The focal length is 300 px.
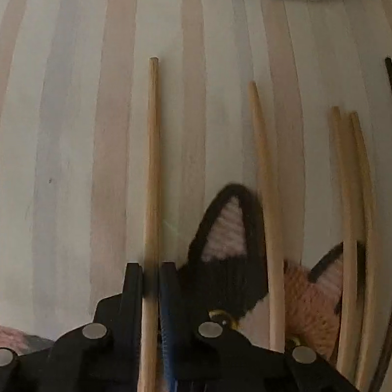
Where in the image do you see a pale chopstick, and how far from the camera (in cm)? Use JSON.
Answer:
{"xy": [151, 173], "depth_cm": 12.9}

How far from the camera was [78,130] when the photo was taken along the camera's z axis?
0.433ft

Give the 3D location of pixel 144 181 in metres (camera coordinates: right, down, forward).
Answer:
(-0.023, -0.006, 0.134)

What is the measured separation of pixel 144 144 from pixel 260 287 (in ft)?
0.270

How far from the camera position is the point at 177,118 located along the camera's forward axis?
0.137 meters

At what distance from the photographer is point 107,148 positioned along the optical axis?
0.133 meters

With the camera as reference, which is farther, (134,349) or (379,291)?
(379,291)

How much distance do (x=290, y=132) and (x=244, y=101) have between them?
0.088ft

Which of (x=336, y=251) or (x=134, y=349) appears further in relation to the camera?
(x=336, y=251)

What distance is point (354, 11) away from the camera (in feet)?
0.511

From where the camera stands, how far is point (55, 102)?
0.131 metres

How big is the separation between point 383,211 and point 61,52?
195mm

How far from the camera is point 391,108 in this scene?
0.503ft

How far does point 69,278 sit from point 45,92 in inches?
3.62

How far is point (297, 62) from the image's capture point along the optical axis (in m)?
0.147

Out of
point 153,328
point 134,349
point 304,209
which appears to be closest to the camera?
point 134,349

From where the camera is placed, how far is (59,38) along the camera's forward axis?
0.436ft

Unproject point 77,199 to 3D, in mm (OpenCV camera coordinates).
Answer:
(-53, 2, 130)
